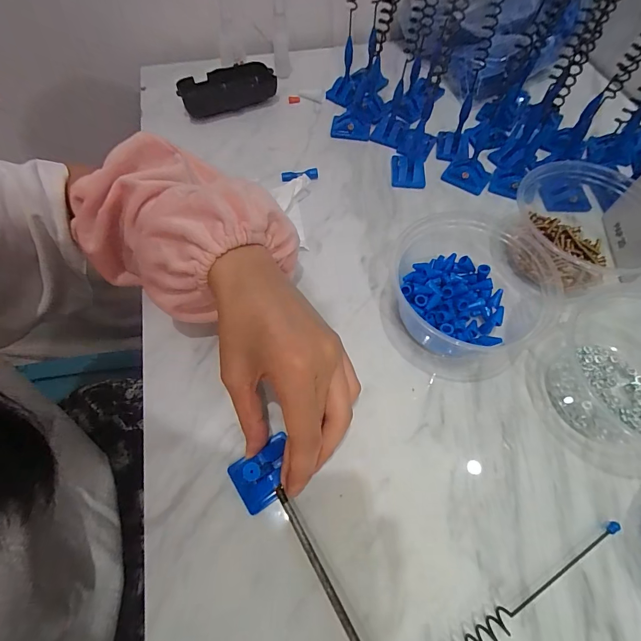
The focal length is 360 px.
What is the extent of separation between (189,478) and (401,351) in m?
0.178

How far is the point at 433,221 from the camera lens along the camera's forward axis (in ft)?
1.158

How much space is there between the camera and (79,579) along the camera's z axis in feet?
0.989

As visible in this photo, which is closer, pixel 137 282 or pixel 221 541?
pixel 221 541

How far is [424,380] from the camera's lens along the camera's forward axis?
0.273 m

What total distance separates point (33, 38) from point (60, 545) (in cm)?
57.3

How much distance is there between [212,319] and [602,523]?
0.292m

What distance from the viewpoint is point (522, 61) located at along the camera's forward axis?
0.393 m

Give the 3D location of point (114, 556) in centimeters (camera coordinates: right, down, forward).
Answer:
(-19.9, 22.8, 34.4)

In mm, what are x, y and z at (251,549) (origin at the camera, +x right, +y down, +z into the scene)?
(-43, 141, 219)

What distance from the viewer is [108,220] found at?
265mm

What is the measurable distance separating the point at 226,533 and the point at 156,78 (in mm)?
499

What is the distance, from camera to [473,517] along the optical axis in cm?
22.9

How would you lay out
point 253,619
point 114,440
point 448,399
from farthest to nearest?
point 114,440 → point 448,399 → point 253,619

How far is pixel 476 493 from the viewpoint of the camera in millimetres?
237

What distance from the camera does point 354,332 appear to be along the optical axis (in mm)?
291

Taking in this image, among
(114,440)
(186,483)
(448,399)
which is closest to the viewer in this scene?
(186,483)

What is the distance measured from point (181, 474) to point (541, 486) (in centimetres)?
24.2

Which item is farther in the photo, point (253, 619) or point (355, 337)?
point (355, 337)

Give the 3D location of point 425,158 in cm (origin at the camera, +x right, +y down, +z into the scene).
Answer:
(11.4, -17.5, 38.6)

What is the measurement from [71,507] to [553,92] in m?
0.623

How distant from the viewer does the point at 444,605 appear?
0.679 feet

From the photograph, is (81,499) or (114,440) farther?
(114,440)
